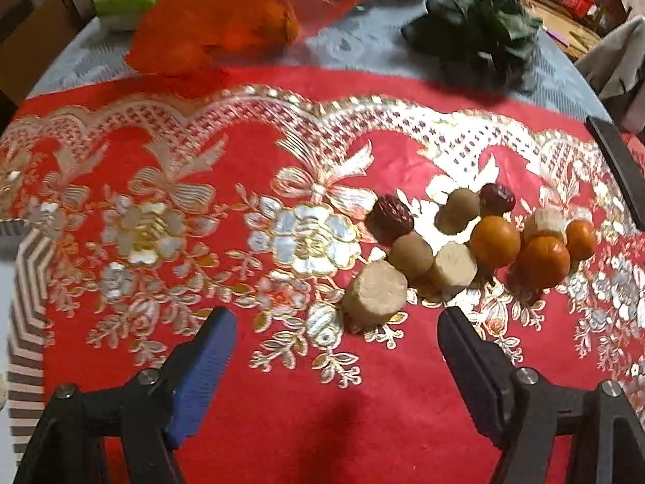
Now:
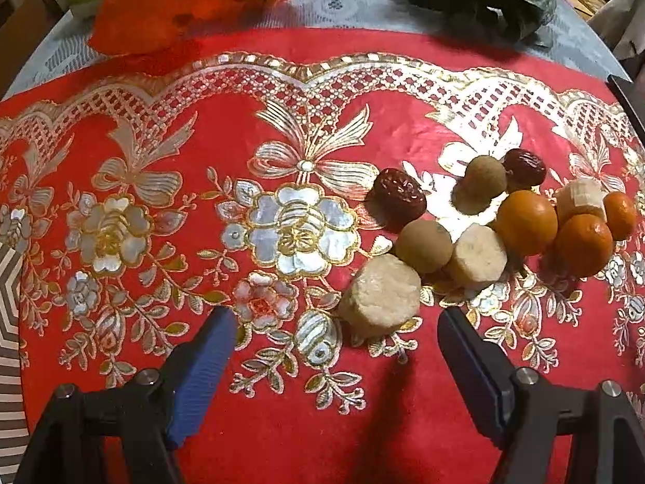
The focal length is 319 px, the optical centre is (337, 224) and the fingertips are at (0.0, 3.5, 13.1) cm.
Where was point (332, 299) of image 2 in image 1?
[337, 294]
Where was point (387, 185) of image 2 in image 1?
[383, 207]
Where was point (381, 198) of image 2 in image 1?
[378, 218]
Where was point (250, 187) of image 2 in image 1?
[272, 202]
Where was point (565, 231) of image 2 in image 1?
[529, 250]
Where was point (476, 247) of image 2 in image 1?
[453, 258]
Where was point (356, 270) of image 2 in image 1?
[357, 273]
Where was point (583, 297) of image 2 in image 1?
[546, 306]
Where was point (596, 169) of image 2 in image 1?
[564, 200]
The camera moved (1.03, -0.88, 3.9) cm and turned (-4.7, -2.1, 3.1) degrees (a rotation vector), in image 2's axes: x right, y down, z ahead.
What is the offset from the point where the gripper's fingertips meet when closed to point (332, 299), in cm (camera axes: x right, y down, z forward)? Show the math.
In image 1: (337, 294)
Lens distortion: small
With the camera's turn undone = (337, 294) rotated by (4.7, 2.1, -3.1) degrees = (352, 267)
Disparity in y = 267 − 299 = -32 px
Pixels from centre = 267 − 224 = 43 px
Depth = (focal length × move down − pixels from centre × move ahead) / disparity = (319 × (-0.88) − 43 × 3.9) / (-32) = (-280.72 − 167.7) / (-32) = -448.42 / (-32) = 14.0 cm
Right of the camera = (x − centre x) × depth / focal length = (332 − 337) × 14.0 / 319 = -0.2 cm
Down from the camera = (y − centre y) × depth / focal length = (299 − 224) × 14.0 / 319 = 3.3 cm
Offset = (right, down, depth) − fingertips = (-0.2, 3.3, 14.0) − (0.0, 3.5, 13.1) = (-0.2, -0.2, 0.9) cm
Is that point where the fingertips would close? maybe
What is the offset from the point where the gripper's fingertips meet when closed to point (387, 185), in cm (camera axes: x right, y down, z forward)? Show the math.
In image 1: (383, 207)
Lens distortion: small
With the camera's turn undone = (383, 207) rotated by (4.7, 2.1, -3.1) degrees = (394, 178)
Disparity in x = 394 − 387 = 7 px, too small to triangulate
Depth by eye ≈ 14.9 cm
Right of the camera = (x − centre x) × depth / focal length = (387 − 337) × 14.9 / 319 = 2.3 cm
Down from the camera = (y − centre y) × depth / focal length = (185 − 224) × 14.9 / 319 = -1.8 cm
Offset = (right, down, depth) − fingertips = (2.3, -1.8, 14.9) − (0.0, 3.5, 13.1) = (2.3, -5.3, 1.8) cm
Is that point where the fingertips would close? no
